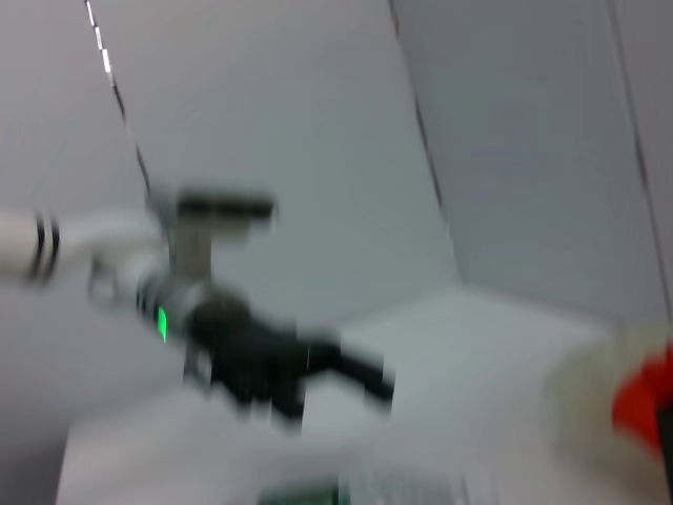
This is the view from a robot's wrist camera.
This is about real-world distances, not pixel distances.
Query: Distance between point (543, 415) and point (620, 164) please
No need to be exact. Tell me briefly.
Result: They're about 0.25 meters apart.
Query: camera to point (46, 119) distance pls
No need to be exact. Tell me briefly.
Result: That's 0.81 meters.
Query: What is the distance between the camera and point (656, 350)? No need to be exact. Tell me briefly.
Result: About 0.53 meters from the camera.
Query: What is the distance between the camera and point (359, 71)? No need to be exact. Tell me briefly.
Result: 0.92 meters from the camera.
Query: What distance is point (620, 164) from the camera at? No need to be exact. Tell me briefly.
Result: It's about 0.61 meters away.
Query: Determine whether point (1, 59) is positioned farther from the camera than point (543, 415).
Result: Yep.
